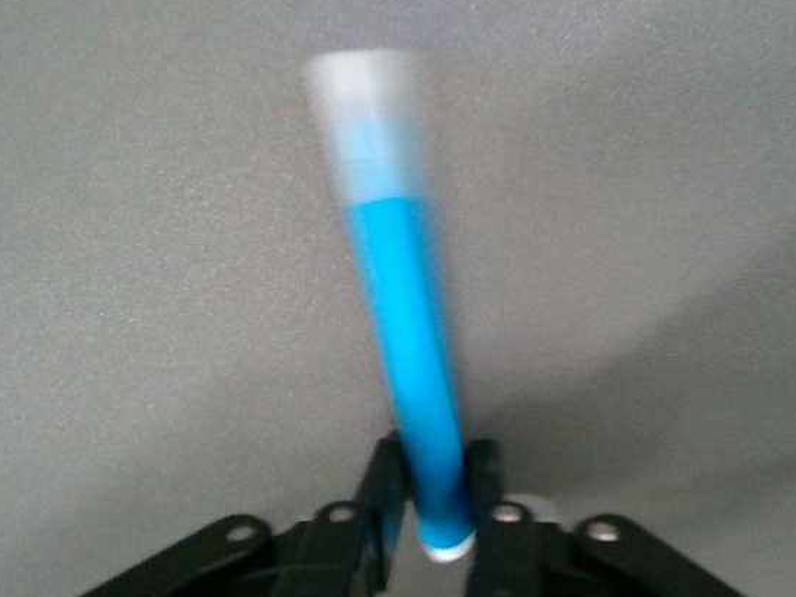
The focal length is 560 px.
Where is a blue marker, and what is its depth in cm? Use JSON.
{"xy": [401, 326], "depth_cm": 13.9}
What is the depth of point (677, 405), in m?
0.15
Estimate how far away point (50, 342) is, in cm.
15.7
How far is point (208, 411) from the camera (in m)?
0.16
